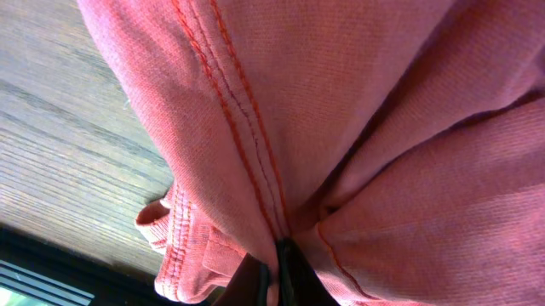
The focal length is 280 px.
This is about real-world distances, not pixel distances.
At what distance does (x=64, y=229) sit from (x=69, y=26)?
150 mm

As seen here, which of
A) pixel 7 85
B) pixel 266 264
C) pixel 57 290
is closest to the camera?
pixel 266 264

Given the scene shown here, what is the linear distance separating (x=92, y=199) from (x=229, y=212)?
0.392 ft

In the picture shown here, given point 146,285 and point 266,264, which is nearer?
point 266,264

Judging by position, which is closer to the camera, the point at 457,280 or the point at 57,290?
the point at 457,280

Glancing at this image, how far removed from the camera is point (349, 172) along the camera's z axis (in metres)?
0.10

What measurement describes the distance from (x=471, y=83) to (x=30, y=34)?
0.496 ft

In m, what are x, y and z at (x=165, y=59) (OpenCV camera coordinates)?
(-0.031, -0.027, 0.078)

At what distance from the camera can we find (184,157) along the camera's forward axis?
0.08m

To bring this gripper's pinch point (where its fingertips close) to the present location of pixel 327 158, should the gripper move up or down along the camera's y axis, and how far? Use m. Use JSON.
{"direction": "up", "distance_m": 0.032}

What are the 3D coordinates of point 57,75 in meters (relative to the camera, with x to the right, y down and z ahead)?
(-0.089, -0.032, 0.112)

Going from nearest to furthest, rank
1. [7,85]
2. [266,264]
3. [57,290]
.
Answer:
[266,264] → [7,85] → [57,290]

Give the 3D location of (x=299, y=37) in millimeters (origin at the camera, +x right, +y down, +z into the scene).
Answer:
(7, -34, 82)

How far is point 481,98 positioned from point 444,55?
1.6cm

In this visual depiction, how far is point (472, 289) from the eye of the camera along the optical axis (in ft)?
0.27

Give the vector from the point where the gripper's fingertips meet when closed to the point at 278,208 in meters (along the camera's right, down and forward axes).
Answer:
(0.002, -0.015, 0.001)

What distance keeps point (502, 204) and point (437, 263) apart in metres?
0.03

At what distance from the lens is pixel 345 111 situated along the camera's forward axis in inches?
3.49

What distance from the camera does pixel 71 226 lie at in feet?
0.60

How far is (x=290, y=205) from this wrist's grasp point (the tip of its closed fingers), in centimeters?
1.7

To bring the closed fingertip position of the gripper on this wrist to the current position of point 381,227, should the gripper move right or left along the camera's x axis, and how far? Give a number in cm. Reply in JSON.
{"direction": "right", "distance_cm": 3.5}

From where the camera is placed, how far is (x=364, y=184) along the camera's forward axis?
3.80 inches

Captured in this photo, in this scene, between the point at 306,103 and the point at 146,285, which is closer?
the point at 306,103

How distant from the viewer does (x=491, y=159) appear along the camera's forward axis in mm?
80

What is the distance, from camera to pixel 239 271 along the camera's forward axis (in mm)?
69

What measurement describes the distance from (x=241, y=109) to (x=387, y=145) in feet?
0.16

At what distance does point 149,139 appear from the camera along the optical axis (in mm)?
121
